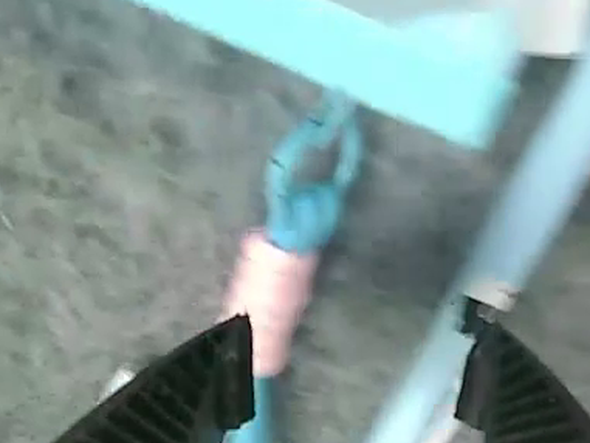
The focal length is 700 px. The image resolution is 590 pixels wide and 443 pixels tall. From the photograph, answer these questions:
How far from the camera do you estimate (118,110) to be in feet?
0.47

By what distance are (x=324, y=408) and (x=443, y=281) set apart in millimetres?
41

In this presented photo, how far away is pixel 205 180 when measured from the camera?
14.6 centimetres

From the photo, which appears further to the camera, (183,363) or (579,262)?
(579,262)

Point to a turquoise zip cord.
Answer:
(305, 177)

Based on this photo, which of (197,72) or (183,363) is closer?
(183,363)

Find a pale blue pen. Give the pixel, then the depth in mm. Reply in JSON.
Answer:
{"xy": [576, 123], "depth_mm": 124}

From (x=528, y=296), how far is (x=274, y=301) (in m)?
0.06

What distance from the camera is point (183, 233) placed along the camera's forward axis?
0.15 metres

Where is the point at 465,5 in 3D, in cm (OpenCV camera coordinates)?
(3.3, -4.2, 13.6)

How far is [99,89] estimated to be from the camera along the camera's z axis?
0.462ft

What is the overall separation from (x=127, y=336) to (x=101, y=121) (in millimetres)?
48

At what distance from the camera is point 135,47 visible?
0.14 m

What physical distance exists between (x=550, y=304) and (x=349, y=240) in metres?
0.05

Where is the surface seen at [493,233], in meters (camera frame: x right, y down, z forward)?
(0.038, 0.002, 0.133)

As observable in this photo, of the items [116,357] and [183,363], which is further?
[116,357]

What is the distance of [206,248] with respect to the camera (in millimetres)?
151

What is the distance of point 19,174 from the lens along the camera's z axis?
146mm

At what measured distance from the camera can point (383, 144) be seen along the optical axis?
0.14m
